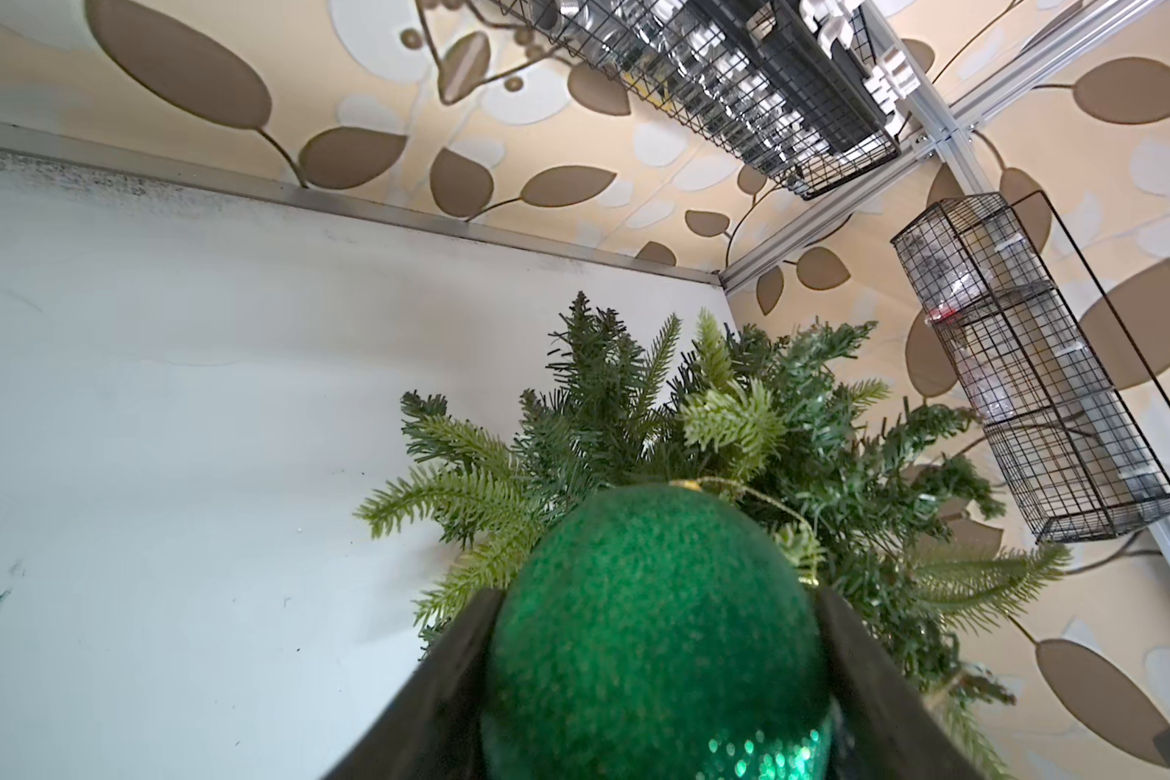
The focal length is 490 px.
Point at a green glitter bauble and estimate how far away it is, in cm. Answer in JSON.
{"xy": [657, 661], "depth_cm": 6.6}
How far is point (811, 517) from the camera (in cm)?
18.0
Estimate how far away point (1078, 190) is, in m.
0.610
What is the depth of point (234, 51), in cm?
35.2
